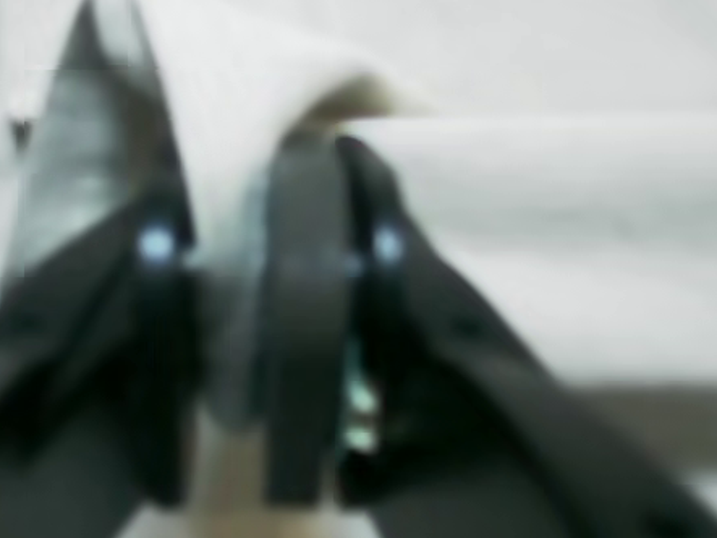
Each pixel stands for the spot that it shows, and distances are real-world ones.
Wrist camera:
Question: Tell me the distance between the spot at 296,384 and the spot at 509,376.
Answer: About 2.5 cm apart.

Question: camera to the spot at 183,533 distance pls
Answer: Depth: 16.5 cm.

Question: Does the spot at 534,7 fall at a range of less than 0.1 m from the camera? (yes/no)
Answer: no

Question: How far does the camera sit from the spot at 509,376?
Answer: Roughly 8.0 cm from the viewpoint.

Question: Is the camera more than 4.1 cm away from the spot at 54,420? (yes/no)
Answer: yes

